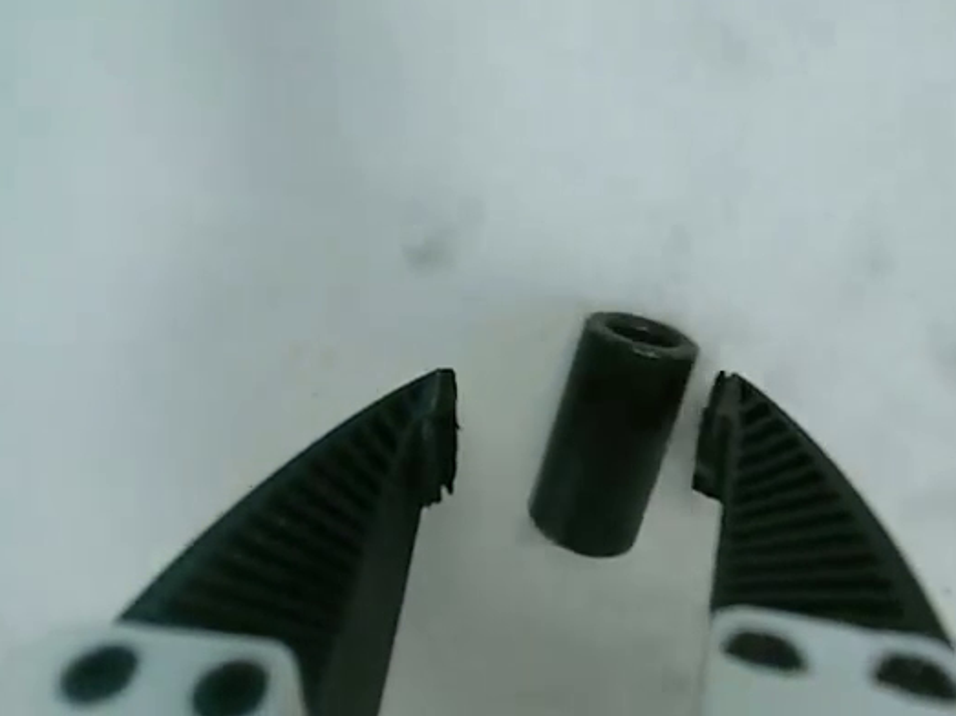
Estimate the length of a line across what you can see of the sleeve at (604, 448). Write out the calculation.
Actual size ~ 4.3 cm
Edges: (570, 551), (648, 318)
Size in the image = sqrt((648 - 570)**2 + (551 - 318)**2) = 246 px
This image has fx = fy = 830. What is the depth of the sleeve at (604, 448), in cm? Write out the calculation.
Depth = focal length * actual size / size in the image = 830 * 4.3 / 246 = 14.5 cm
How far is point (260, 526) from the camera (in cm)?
9.8
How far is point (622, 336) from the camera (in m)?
0.135
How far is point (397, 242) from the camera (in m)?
0.162
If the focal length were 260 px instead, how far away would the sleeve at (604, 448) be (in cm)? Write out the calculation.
Depth = focal length * actual size / size in the image = 260 * 4.3 / 246 = 4.5 cm
